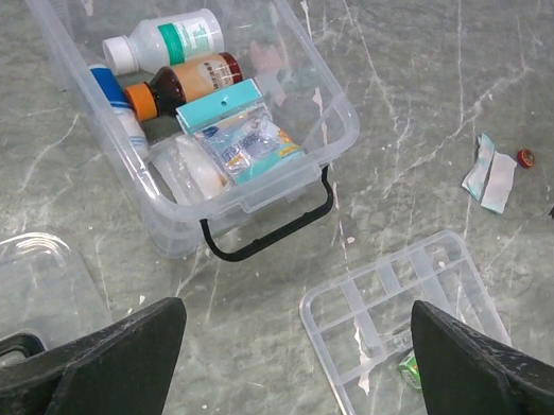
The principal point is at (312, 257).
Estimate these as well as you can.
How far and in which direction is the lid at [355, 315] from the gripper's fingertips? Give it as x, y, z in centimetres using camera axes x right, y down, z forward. (4.0, 3.8, 25.8)
